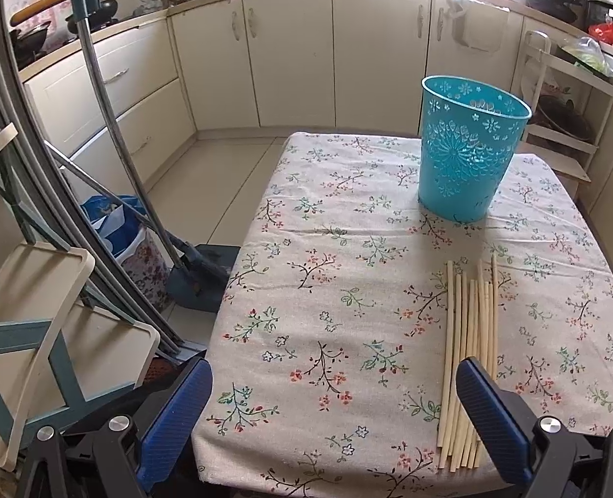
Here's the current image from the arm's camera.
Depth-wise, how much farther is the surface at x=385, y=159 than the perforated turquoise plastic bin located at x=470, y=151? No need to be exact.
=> by 183 millimetres
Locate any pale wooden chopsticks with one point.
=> x=471, y=332
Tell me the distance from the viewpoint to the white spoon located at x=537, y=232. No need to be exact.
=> This photo doesn't show any white spoon.
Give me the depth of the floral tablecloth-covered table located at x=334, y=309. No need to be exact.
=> Maybe 282 millimetres.
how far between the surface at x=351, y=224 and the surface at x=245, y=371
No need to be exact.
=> approx 209 millimetres
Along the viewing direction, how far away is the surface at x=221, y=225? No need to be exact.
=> The camera is 1064 millimetres from the surface at x=221, y=225.
